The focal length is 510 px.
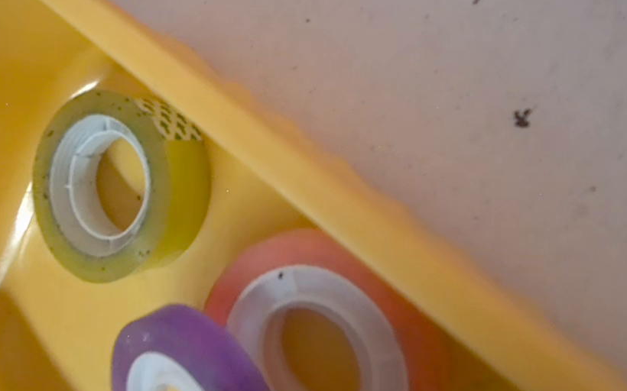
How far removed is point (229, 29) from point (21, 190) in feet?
0.305

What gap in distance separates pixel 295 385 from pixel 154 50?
8.7 centimetres

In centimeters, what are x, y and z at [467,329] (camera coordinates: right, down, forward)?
(1.7, 1.3, 5.9)

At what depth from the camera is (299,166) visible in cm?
6.5

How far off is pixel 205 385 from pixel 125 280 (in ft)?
0.211

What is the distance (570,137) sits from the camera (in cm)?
11.0

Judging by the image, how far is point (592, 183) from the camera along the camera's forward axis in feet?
0.361

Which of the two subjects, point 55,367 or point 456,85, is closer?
point 456,85

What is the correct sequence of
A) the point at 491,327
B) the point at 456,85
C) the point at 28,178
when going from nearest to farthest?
the point at 491,327
the point at 456,85
the point at 28,178

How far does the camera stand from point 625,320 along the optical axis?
0.364ft

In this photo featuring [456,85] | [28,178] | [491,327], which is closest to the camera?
[491,327]

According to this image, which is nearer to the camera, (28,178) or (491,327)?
(491,327)

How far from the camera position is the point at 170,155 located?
0.424ft

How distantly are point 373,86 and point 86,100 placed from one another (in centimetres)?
7.8

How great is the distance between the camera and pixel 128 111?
0.131m

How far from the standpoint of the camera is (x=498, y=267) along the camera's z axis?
0.118 metres

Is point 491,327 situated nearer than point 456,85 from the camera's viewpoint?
Yes

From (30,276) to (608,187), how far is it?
0.172m

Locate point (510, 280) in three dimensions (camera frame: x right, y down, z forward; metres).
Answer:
(0.042, 0.017, 0.118)

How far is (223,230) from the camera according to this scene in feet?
0.471

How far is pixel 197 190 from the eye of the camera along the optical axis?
13.8cm

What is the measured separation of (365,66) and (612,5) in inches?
2.03

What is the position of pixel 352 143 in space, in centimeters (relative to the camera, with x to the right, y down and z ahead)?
(0.9, -1.2, 12.7)
